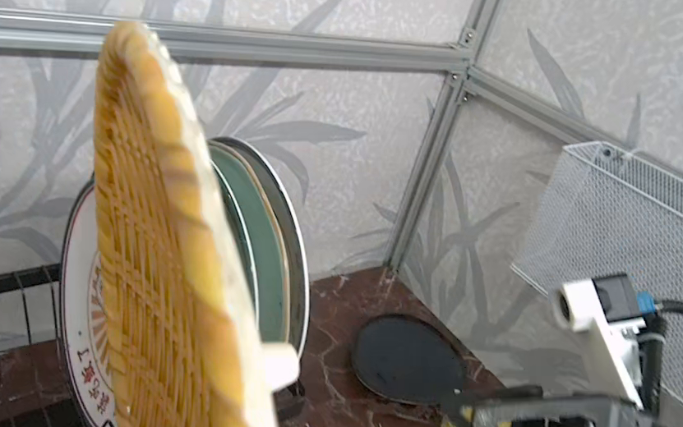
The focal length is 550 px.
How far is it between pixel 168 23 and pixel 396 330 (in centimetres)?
55.2

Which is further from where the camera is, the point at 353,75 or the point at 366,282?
the point at 366,282

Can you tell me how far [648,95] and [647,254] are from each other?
19.1cm

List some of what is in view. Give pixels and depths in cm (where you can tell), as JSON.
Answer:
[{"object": "racked plates", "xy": [270, 254], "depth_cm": 35.8}, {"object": "dark plate", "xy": [407, 362], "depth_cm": 85.2}, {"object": "woven plate", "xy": [178, 323]}]

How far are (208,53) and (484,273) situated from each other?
58.9 cm

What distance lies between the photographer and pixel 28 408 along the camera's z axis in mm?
609

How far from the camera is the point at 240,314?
64 millimetres

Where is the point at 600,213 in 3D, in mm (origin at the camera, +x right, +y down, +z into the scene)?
(342, 0, 783)

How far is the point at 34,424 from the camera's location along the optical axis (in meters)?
0.54

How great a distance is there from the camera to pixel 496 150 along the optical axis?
933 millimetres

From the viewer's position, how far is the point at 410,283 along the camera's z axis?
3.649 ft

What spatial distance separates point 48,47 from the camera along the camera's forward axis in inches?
20.72

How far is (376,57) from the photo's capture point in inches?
31.67

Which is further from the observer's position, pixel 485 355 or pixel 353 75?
pixel 485 355

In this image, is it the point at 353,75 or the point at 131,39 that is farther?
the point at 353,75

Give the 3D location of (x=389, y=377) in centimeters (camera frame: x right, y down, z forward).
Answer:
(6.6, 22.4, 81.6)

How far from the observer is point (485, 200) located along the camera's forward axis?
0.96 meters

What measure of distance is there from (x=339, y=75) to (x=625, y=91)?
1.263 feet
